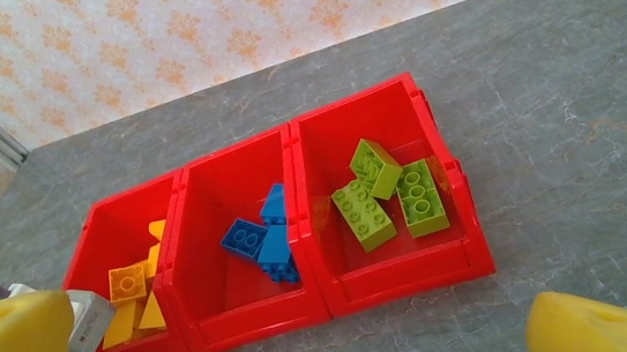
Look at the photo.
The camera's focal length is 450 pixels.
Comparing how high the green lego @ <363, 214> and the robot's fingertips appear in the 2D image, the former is higher.
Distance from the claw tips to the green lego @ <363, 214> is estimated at 12 inches.
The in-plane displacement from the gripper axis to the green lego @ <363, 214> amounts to 2 inches to the right and 6 inches down.
